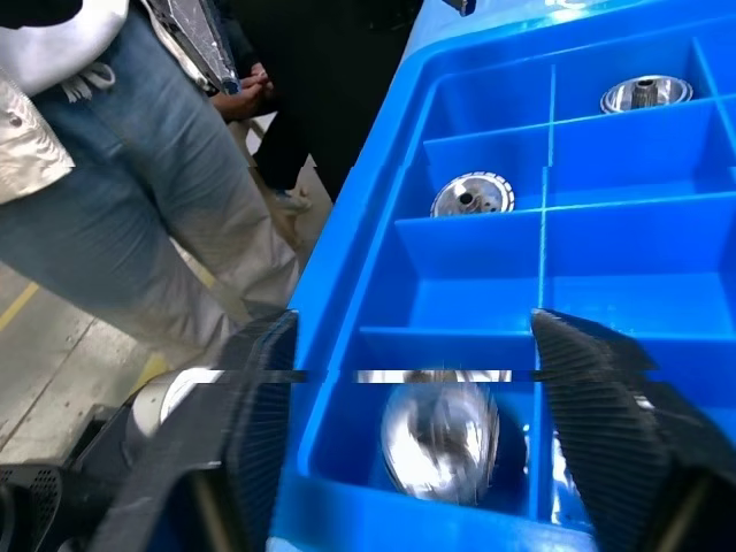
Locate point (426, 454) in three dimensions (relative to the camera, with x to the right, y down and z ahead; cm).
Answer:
(1.7, 4.5, 11.5)

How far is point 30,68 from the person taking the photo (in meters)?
0.492

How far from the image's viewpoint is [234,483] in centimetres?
6.2

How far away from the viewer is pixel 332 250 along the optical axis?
145 mm

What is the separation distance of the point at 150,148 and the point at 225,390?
2.210 ft

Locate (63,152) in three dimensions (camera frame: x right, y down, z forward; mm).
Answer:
(-346, -150, 522)

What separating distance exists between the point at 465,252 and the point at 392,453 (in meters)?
0.080

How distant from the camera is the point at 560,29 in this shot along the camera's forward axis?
0.622 ft

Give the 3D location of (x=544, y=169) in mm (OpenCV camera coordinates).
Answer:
(68, -41, 167)

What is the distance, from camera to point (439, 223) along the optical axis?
16.0 cm

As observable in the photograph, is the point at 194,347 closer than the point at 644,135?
No

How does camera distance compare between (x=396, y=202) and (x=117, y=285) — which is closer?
(x=396, y=202)

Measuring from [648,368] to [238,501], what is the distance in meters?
0.068

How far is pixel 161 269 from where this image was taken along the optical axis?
75.9 centimetres

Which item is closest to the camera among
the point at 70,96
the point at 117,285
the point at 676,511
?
the point at 676,511

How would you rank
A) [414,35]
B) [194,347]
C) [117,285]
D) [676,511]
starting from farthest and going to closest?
[194,347] → [117,285] → [414,35] → [676,511]

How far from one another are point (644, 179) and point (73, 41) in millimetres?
603

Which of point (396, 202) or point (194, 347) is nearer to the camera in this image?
point (396, 202)

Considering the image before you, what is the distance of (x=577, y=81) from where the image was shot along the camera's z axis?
19.8cm

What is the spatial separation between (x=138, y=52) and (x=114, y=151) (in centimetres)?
13.6

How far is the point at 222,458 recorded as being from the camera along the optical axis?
0.062 metres

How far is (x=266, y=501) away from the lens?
0.236 ft
